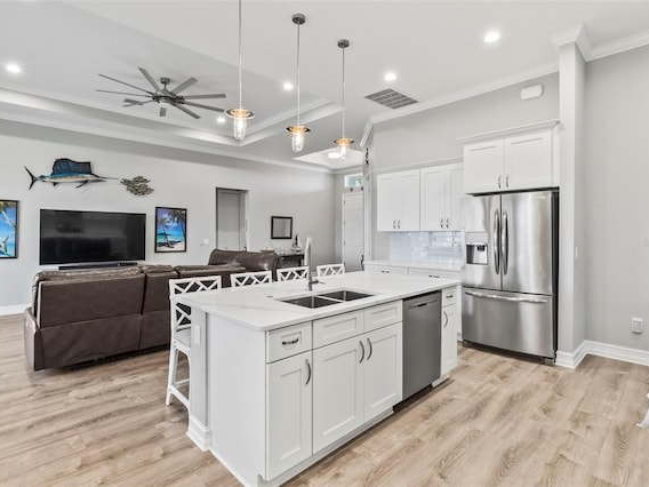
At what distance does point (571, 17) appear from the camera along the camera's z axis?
3247 mm

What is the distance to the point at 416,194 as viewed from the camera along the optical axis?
16.8ft

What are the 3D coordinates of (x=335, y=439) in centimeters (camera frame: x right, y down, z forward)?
(6, 115, 211)

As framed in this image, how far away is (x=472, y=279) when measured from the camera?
4.13 metres

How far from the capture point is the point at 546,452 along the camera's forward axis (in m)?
2.21

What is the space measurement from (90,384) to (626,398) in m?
4.47

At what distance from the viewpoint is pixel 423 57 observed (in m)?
3.92

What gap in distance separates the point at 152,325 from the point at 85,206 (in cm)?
378

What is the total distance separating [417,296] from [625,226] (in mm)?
2563

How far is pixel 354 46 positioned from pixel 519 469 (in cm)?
377

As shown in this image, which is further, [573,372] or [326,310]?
[573,372]

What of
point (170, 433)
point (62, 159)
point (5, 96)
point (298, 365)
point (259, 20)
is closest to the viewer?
point (298, 365)

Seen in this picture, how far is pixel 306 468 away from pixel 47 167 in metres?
6.53

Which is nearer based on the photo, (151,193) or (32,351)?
(32,351)

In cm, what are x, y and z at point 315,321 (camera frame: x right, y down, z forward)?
(-5, 44, 199)

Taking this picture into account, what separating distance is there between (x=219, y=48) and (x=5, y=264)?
501 cm

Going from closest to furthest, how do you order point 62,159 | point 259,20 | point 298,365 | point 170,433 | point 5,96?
point 298,365, point 170,433, point 259,20, point 5,96, point 62,159

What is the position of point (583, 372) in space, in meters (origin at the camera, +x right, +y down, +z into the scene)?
(2.46, 1.22, 3.44)

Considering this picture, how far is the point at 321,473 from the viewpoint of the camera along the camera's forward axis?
1.98m

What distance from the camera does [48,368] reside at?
133 inches

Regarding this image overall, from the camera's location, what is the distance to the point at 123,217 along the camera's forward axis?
6659 mm

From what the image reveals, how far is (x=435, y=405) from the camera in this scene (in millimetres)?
2786

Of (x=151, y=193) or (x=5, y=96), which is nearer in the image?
(x=5, y=96)
